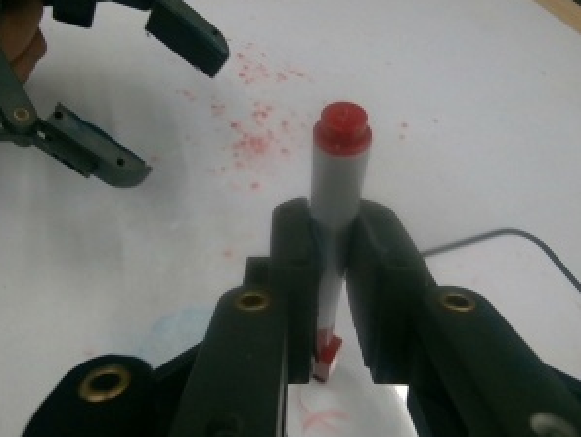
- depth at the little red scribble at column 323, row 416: 156mm
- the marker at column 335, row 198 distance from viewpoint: 89mm
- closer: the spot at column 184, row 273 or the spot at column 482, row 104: The spot at column 184, row 273
